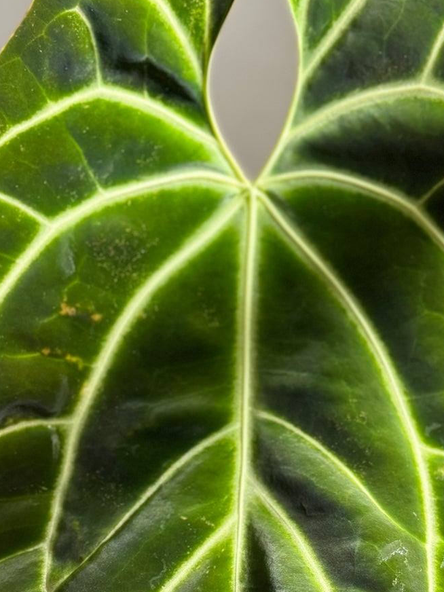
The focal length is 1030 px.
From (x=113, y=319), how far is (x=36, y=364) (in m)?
0.03

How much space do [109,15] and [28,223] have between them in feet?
0.28

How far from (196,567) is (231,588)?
2 cm

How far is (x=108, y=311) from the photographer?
0.39 m

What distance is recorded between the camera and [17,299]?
38 centimetres

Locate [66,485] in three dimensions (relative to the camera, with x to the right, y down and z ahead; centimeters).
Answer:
(-6, 7, 38)

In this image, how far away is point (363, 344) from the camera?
40cm

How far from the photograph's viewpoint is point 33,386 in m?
0.38

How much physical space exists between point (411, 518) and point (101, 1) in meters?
0.23

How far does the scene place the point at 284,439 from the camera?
387 millimetres

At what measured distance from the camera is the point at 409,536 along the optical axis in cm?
37

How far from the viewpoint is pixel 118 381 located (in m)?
0.39

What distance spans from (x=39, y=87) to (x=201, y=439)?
0.47ft

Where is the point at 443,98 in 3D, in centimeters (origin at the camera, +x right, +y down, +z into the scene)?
(8, -7, 40)

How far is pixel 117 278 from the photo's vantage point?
1.29 ft

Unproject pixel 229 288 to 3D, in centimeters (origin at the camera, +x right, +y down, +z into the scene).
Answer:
(0, 0, 41)

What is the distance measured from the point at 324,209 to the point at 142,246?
0.25 feet

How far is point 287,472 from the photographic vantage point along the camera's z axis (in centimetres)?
38
